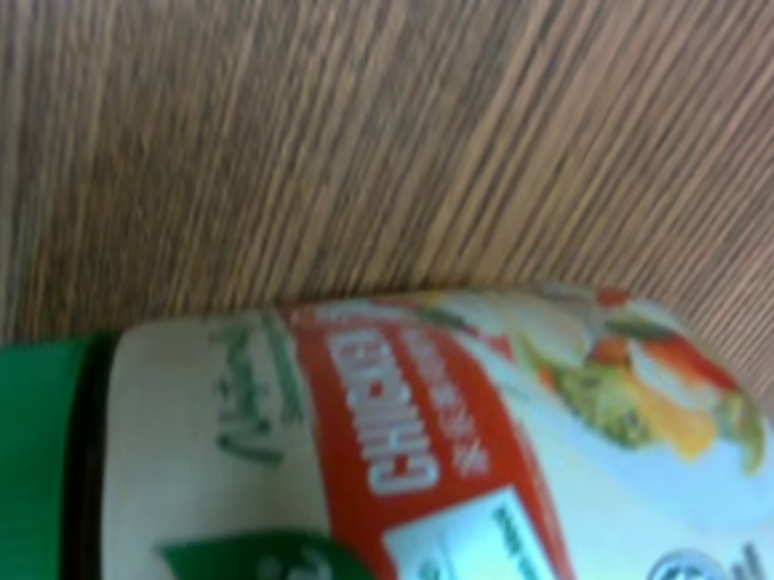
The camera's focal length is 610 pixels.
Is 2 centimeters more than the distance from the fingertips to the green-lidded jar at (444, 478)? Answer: No.
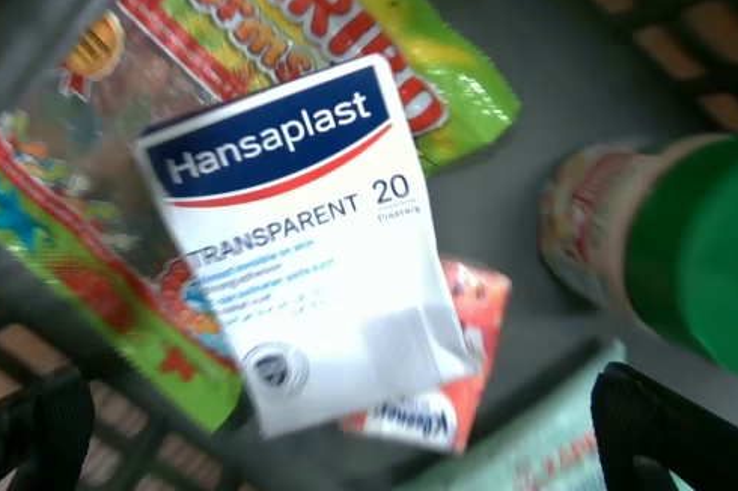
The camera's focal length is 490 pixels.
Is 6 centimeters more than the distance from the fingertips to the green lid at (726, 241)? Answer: No.
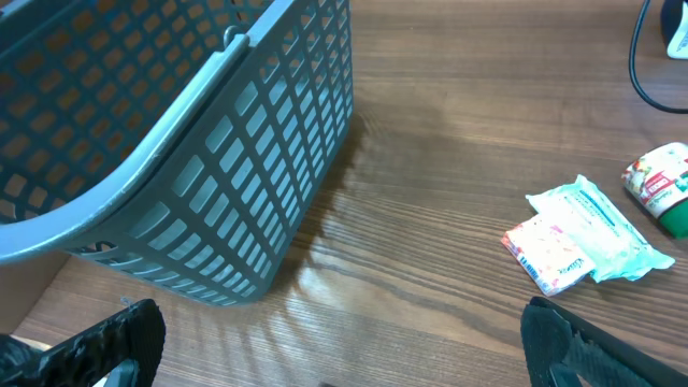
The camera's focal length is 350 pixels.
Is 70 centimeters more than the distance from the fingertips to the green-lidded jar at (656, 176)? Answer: Yes.
